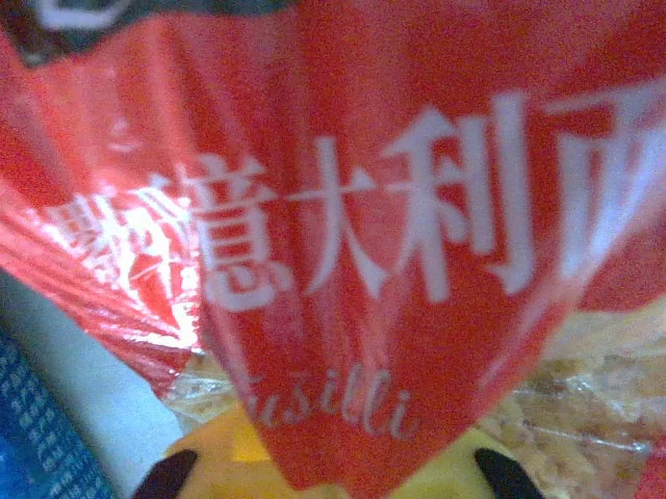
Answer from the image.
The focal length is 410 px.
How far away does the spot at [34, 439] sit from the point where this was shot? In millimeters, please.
117
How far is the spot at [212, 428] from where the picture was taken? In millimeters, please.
69
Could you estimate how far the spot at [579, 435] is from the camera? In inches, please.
4.7
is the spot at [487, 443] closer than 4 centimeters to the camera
no
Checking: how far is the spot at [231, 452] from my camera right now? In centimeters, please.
6.3
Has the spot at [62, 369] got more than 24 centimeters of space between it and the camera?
no
